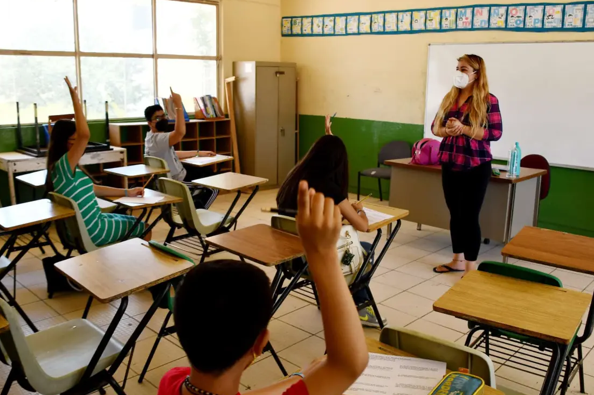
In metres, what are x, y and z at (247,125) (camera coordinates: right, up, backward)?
(-0.65, 0.96, -7.13)

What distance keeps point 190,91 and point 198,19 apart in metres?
0.91

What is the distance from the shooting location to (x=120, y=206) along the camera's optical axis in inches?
142

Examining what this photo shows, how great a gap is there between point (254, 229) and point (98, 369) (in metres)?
1.14

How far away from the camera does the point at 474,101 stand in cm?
365

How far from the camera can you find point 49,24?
5.67m

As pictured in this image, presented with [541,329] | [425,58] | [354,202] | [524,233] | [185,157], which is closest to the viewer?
[541,329]

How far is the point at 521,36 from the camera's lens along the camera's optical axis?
208 inches

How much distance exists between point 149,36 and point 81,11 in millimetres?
855

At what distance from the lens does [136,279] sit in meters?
2.02

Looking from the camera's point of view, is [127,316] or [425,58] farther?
[425,58]

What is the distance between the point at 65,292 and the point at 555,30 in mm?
4797

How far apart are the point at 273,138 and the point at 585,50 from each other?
151 inches

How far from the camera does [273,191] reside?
7215mm

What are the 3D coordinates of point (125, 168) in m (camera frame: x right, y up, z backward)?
(-1.41, 0.24, -4.45)

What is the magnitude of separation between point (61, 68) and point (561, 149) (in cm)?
518

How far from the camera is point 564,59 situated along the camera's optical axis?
5.01 meters

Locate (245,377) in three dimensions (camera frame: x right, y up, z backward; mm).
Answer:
(-255, -894, -2655)

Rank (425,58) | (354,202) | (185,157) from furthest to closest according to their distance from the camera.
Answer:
(425,58)
(185,157)
(354,202)

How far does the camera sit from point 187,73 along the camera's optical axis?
273 inches

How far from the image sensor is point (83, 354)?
205 cm

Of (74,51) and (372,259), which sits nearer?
(372,259)

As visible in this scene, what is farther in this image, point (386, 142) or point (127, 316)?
point (386, 142)
